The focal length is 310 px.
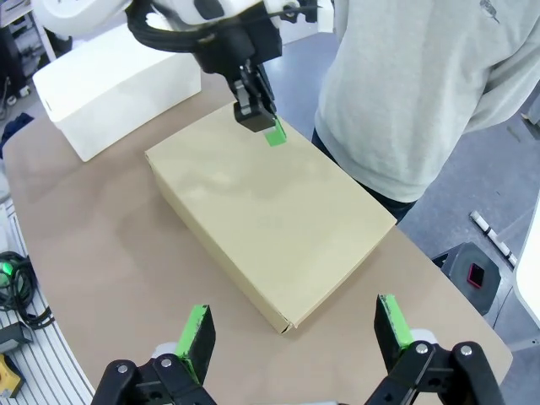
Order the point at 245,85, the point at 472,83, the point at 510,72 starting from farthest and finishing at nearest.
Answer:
the point at 472,83
the point at 510,72
the point at 245,85

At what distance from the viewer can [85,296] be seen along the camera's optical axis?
1.473 ft

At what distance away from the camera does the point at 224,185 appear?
16.79 inches

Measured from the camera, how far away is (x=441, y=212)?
160.1 centimetres

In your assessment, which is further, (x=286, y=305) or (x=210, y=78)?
(x=210, y=78)

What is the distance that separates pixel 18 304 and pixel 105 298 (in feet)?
0.99

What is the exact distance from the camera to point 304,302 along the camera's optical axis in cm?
35.5

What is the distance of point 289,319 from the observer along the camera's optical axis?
344mm

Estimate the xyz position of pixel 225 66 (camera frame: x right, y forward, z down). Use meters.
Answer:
(-0.041, 0.270, -0.138)

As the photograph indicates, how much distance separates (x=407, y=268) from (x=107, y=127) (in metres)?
0.65

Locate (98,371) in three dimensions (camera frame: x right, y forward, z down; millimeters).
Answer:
(-276, 392, 262)

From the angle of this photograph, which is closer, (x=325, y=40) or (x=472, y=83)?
(x=472, y=83)

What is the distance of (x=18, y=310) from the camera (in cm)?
49.7

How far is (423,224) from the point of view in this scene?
1.56m

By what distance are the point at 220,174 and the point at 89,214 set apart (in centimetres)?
29.6

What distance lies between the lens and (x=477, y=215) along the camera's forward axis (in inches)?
61.88

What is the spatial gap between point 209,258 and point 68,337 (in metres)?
0.29

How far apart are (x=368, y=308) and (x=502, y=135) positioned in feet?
8.38

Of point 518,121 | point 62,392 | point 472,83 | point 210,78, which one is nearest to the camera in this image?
point 472,83

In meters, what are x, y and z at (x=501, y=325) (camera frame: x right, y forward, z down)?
(1.316, 1.281, 0.653)

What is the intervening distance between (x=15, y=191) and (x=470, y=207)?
2.15 metres

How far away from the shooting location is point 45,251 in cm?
47.7

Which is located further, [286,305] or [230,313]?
[230,313]
